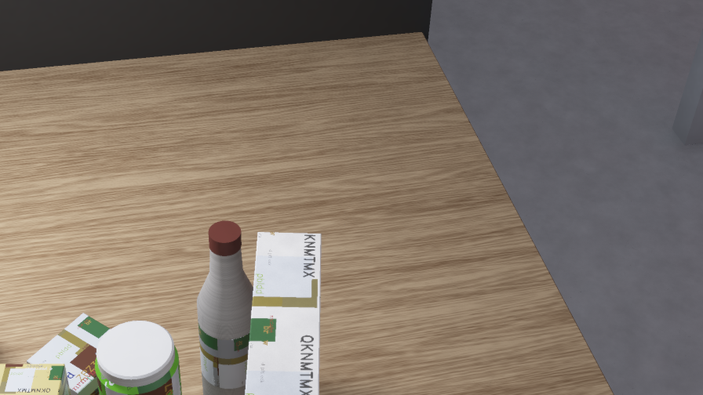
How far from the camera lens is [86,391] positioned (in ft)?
3.612

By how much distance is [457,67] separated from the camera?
110.80 inches

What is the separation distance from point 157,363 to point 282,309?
9.39 inches

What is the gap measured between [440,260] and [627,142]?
1.439m

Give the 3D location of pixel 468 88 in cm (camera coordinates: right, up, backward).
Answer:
(29.9, 28.1, -274.7)

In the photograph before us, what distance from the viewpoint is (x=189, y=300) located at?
123.1cm

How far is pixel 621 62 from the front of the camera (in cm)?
287.1

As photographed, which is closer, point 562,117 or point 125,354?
point 125,354

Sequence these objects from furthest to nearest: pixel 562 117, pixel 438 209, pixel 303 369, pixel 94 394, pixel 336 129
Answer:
1. pixel 562 117
2. pixel 336 129
3. pixel 438 209
4. pixel 94 394
5. pixel 303 369

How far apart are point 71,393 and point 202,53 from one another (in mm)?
664

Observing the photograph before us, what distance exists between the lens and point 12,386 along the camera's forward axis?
103.4 cm

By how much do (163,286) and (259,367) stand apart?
49.4cm

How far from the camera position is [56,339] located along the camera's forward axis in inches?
44.84

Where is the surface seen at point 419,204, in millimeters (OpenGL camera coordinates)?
(87, -10, -1375)

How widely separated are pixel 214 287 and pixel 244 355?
0.090m

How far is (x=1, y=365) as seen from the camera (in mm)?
1053

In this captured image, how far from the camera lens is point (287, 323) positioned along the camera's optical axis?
0.810 meters

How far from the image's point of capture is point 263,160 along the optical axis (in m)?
1.428

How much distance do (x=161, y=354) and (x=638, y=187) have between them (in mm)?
1699

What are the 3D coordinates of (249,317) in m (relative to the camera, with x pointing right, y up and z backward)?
(-0.098, -0.116, -1.034)

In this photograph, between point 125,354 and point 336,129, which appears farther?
point 336,129

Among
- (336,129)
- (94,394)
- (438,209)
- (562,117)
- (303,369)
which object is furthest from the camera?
(562,117)
